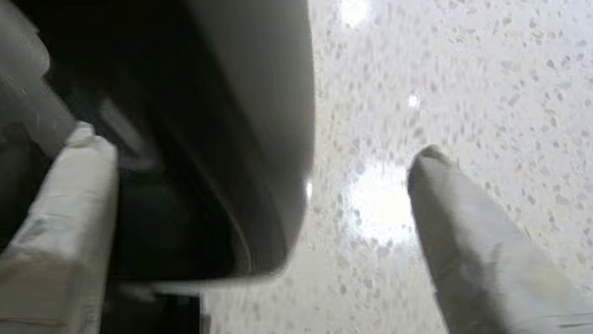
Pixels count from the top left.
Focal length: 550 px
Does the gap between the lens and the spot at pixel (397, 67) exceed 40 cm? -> No
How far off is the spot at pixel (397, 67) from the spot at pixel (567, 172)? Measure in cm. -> ~8.3 cm
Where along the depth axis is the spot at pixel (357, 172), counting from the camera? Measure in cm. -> ~24.0 cm
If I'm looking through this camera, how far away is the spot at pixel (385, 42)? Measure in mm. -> ~268 mm
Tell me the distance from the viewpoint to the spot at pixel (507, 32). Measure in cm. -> ~26.8 cm
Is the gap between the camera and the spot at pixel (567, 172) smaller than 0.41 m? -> Yes
